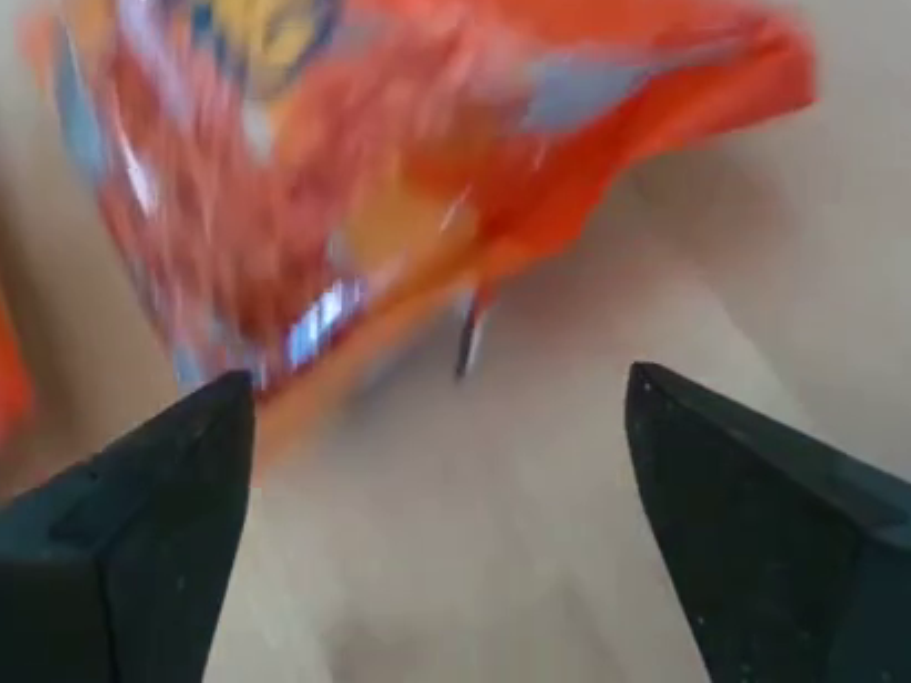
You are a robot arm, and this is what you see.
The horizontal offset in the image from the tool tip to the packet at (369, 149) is 1.1 cm to the left.
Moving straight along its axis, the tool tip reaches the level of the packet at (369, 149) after 2.3 cm.
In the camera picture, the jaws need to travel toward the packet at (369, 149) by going up.
